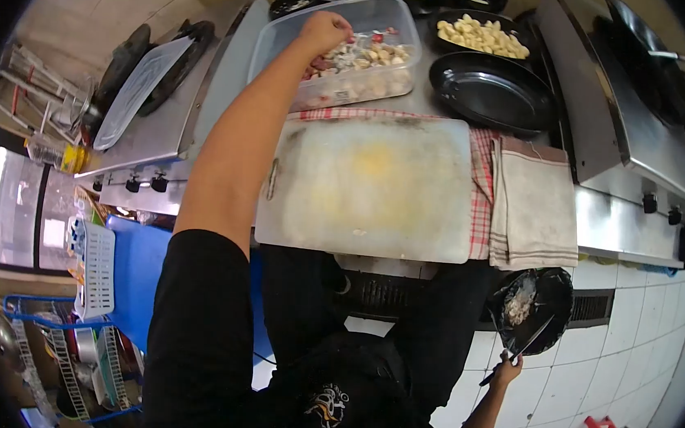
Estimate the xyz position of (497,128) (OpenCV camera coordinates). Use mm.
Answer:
(255, -142, 339)

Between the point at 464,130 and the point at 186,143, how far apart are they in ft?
1.425

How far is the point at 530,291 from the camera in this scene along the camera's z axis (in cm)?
75.8

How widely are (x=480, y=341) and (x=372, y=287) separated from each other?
535 millimetres

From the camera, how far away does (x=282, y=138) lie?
42.7 cm

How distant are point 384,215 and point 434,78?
0.240 m

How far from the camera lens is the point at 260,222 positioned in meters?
0.423

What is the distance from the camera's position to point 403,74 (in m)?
0.374

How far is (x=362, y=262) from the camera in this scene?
3.414 ft

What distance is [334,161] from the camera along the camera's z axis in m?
0.398

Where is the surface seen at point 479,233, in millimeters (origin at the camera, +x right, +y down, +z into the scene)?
(203, 28, 332)

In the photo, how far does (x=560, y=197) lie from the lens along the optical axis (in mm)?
291

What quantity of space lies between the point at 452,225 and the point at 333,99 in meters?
0.279

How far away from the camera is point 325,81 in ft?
1.337

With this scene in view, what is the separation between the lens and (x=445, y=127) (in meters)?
0.357

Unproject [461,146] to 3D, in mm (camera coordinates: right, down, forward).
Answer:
(183, -106, 347)

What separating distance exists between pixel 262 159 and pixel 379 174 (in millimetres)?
190

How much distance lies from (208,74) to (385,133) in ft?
1.041
